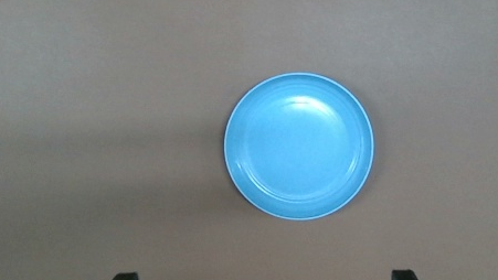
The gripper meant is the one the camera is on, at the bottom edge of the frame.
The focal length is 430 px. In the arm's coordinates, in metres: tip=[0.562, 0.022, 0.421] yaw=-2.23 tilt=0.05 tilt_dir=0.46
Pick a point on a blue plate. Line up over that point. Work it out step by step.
Blue plate: pixel (299, 147)
Going straight down, the gripper lands at: (297, 136)
Offset right in the image ~ 0.004 m
Offset up in the image ~ -0.015 m
Image right, in the arm's axes = (cos(yaw), sin(yaw)) = (cos(-2.23), sin(-2.23)) = (-0.612, -0.790)
Image up, in the arm's axes = (-sin(yaw), cos(yaw)) = (0.790, -0.612)
Move = offset right * image right + offset up * image up = 0.004 * (-0.612, -0.790) + (-0.015) * (0.790, -0.612) = (-0.014, 0.006) m
Goal = tip + move = (0.562, 0.022) + (-0.014, 0.006) = (0.548, 0.028) m
Distance to move = sqrt((-0.014)**2 + 0.006**2) = 0.015 m
Lined up before moving (within 0.02 m)? 0.015 < 0.02, so yes
